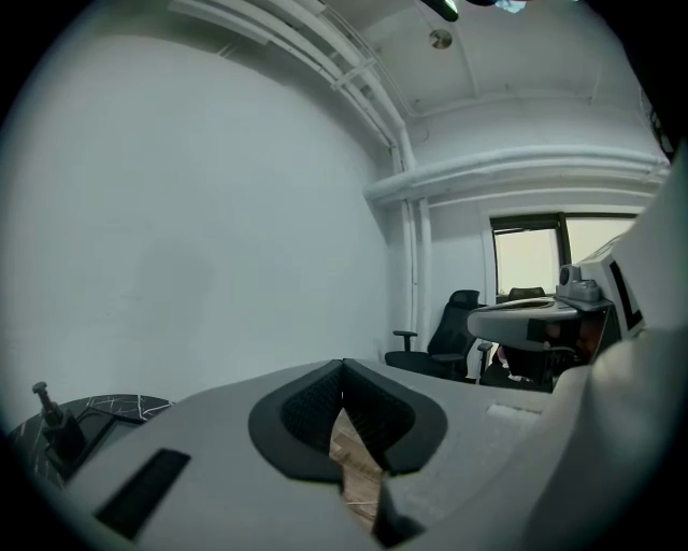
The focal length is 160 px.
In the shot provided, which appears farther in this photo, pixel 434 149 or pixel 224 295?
pixel 434 149

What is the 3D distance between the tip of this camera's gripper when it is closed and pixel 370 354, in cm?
159.5

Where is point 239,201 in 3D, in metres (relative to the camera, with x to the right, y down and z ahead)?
(-0.521, -0.373, 0.685)

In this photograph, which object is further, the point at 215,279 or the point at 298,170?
the point at 298,170

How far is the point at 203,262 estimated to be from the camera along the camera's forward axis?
575 millimetres

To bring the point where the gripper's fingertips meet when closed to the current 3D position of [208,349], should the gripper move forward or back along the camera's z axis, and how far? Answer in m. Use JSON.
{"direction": "forward", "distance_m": 0.452}

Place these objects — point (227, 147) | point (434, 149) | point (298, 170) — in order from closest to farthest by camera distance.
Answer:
point (227, 147) < point (298, 170) < point (434, 149)

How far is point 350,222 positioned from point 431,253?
0.82 meters

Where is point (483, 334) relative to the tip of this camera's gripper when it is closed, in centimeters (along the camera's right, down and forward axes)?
(11.4, -0.3, 0.2)

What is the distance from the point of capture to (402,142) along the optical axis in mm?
1232

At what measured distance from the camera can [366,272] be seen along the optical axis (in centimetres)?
146.6

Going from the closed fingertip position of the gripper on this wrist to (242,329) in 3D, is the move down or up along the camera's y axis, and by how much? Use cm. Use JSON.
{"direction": "down", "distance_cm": 20.5}

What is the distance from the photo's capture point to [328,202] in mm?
1137

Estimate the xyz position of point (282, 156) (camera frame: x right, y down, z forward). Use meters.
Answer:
(-0.387, -0.752, 0.845)

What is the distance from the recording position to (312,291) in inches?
40.17

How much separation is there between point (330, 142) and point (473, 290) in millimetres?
1807

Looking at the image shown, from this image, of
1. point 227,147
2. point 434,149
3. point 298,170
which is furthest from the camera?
point 434,149

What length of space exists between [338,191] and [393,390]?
1367 millimetres

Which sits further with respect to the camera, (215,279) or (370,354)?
(370,354)

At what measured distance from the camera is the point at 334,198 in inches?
46.57

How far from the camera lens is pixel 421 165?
1.39 metres

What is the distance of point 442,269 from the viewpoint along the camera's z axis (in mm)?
1470

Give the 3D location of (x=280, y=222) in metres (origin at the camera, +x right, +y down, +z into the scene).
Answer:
(-0.361, -0.307, 0.856)

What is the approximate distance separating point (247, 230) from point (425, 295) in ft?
4.95

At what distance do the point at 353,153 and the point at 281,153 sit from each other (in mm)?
851

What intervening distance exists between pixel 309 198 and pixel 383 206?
3.289 feet

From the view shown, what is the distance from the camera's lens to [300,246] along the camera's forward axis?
961 mm
